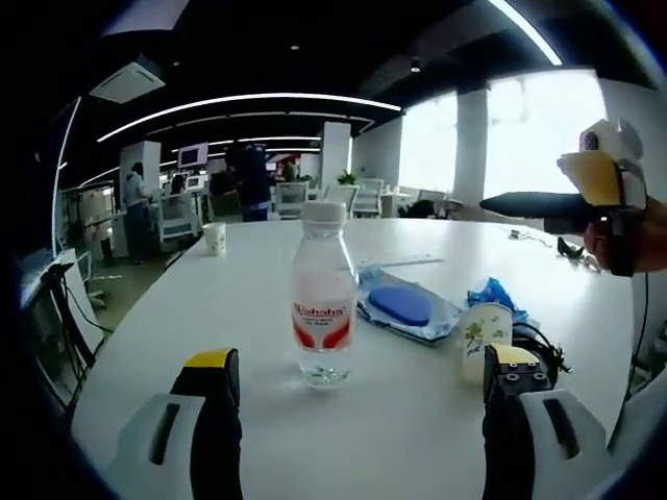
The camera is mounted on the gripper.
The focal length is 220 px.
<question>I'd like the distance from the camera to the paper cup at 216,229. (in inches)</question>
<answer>around 20.0 in</answer>
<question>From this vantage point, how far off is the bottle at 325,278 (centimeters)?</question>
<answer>around 15.3 cm</answer>
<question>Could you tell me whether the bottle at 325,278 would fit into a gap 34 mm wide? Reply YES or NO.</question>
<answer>NO</answer>
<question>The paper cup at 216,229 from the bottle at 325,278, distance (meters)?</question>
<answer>around 0.507 m</answer>
